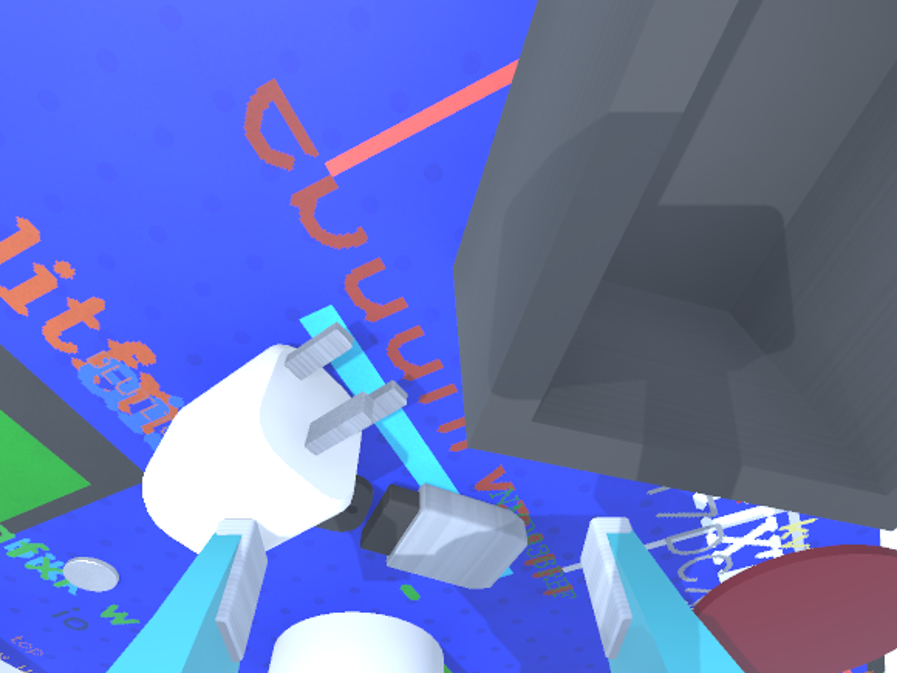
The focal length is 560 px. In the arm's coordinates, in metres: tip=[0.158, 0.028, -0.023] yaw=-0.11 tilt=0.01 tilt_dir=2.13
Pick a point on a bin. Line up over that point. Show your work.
Bin: at (719, 259)
Where the gripper would land: (425, 419)
Error right in the picture ≈ 0.070 m
Error up in the picture ≈ 0.054 m
Picture right, in the arm's axes = (cos(yaw), sin(yaw)) = (cos(-0.11), sin(-0.11)) = (0.994, -0.110)
Picture up, in the arm's axes = (-sin(yaw), cos(yaw)) = (0.110, 0.994)
Move = error right × picture right + error up × picture up = 0.070 × (0.994, -0.110) + 0.054 × (0.110, 0.994) = (0.076, 0.046) m
New position = tip + move = (0.158, 0.028) + (0.076, 0.046) = (0.234, 0.074) m
Distance to move = √(0.076² + 0.046²) = 0.089 m
Lined up already (within 0.02 m)? 0.089 ≥ 0.02, so no
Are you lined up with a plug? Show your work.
Plug: at (444, 536)
Where the gripper would land: (425, 419)
Error right in the picture ≈ 0.006 m
Error up in the picture ≈ -0.039 m
Picture right, in the arm's axes = (cos(yaw), sin(yaw)) = (cos(-0.11), sin(-0.11)) = (0.994, -0.110)
Picture up, in the arm's axes = (-sin(yaw), cos(yaw)) = (0.110, 0.994)
Move = error right × picture right + error up × picture up = 0.006 × (0.994, -0.110) + (-0.039) × (0.110, 0.994) = (0.002, -0.039) m
New position = tip + move = (0.158, 0.028) + (0.002, -0.039) = (0.160, -0.011) m
Distance to move = √(0.002² + (-0.039)²) = 0.039 m
Lined up (within 0.02 m)? 0.039 ≥ 0.02, so no
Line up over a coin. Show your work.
Coin: at (90, 574)
Where the gripper would land: (425, 419)
Error right in the picture ≈ -0.126 m
Error up in the picture ≈ -0.075 m
Picture right, in the arm's axes = (cos(yaw), sin(yaw)) = (cos(-0.11), sin(-0.11)) = (0.994, -0.110)
Picture up, in the arm's axes = (-sin(yaw), cos(yaw)) = (0.110, 0.994)
Move = error right × picture right + error up × picture up = -0.126 × (0.994, -0.110) + (-0.075) × (0.110, 0.994) = (-0.133, -0.061) m
New position = tip + move = (0.158, 0.028) + (-0.133, -0.061) = (0.025, -0.033) m
Distance to move = √((-0.133)² + (-0.061)²) = 0.146 m
Lined up already (within 0.02 m)? 0.146 ≥ 0.02, so no
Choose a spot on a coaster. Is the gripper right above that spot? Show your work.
Coaster: at (815, 611)
Where the gripper would land: (425, 419)
Error right in the picture ≈ 0.155 m
Error up in the picture ≈ -0.097 m
Picture right, in the arm's axes = (cos(yaw), sin(yaw)) = (cos(-0.11), sin(-0.11)) = (0.994, -0.110)
Picture up, in the arm's axes = (-sin(yaw), cos(yaw)) = (0.110, 0.994)
Move = error right × picture right + error up × picture up = 0.155 × (0.994, -0.110) + (-0.097) × (0.110, 0.994) = (0.143, -0.113) m
New position = tip + move = (0.158, 0.028) + (0.143, -0.113) = (0.301, -0.085) m
Distance to move = √(0.143² + (-0.113)²) = 0.182 m
Lined up (within 0.02 m)? 0.182 ≥ 0.02, so no
